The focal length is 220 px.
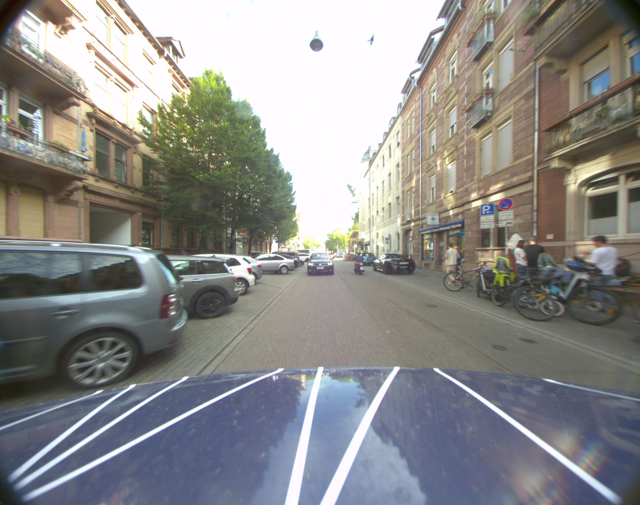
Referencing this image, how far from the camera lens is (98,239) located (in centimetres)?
1428

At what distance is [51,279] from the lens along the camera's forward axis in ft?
7.80

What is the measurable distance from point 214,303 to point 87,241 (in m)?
11.3

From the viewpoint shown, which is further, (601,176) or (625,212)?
(601,176)

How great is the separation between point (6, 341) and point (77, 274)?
769 mm

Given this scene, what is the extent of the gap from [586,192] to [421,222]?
1122 cm

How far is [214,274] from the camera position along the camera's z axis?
17.6 ft

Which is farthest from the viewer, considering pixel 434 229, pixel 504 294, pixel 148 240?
pixel 148 240

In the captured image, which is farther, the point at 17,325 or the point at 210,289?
the point at 210,289

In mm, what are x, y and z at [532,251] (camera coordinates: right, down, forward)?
(6419, -118, 6838)

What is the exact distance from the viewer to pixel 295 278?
14.8m

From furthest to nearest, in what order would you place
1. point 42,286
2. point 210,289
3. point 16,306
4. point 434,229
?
1. point 434,229
2. point 210,289
3. point 42,286
4. point 16,306

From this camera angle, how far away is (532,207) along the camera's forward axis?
8.52 metres

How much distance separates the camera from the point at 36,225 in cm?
939

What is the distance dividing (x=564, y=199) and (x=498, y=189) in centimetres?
264

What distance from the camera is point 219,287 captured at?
5217 millimetres

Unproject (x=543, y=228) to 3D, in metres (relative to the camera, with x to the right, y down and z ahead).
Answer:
(8.09, -0.95, 8.19)

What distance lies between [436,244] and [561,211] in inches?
334

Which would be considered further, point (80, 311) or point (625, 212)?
point (625, 212)

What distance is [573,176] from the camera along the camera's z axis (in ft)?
23.5

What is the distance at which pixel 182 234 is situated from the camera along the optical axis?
1880cm

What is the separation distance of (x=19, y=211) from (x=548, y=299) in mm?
17339

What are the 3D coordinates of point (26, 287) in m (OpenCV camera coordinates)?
(-3.08, 0.34, 2.35)
